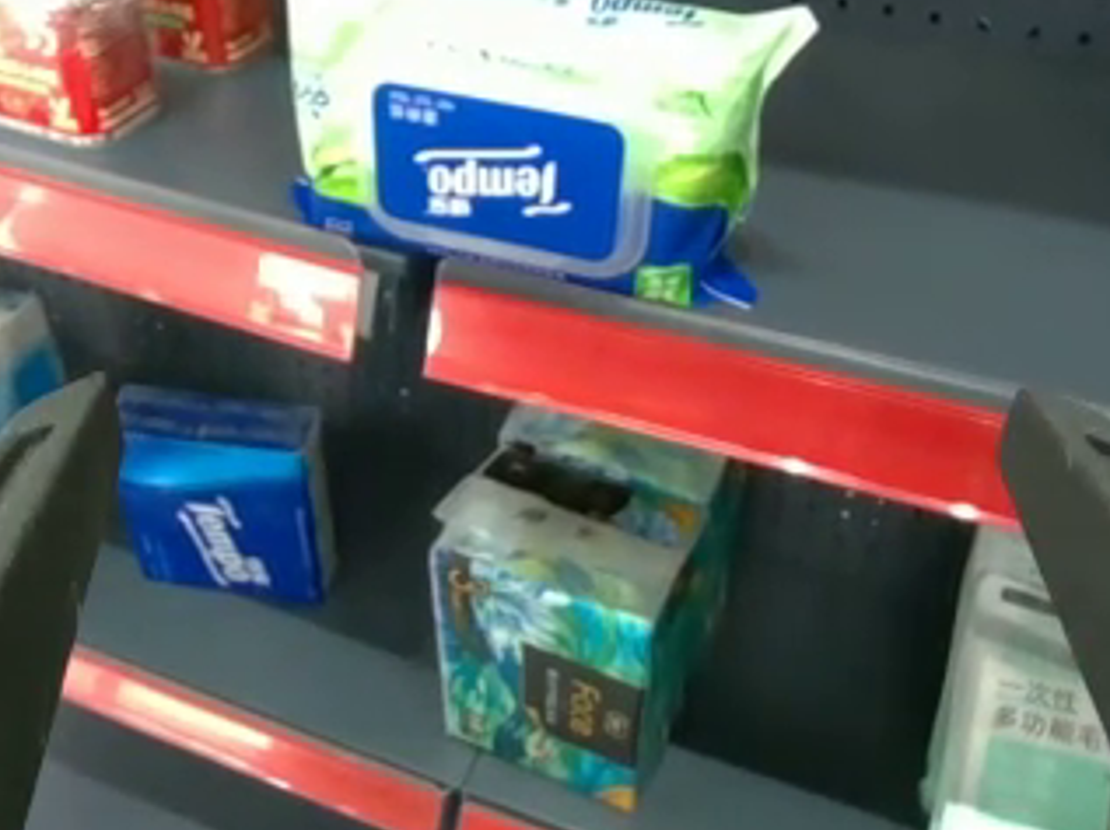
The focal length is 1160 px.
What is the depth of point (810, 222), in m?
0.479
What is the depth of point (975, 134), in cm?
52.9
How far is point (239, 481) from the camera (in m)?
0.722
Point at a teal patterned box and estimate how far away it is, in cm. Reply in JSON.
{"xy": [579, 558], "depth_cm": 60.0}
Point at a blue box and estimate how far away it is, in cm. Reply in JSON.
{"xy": [222, 474], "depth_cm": 72.2}
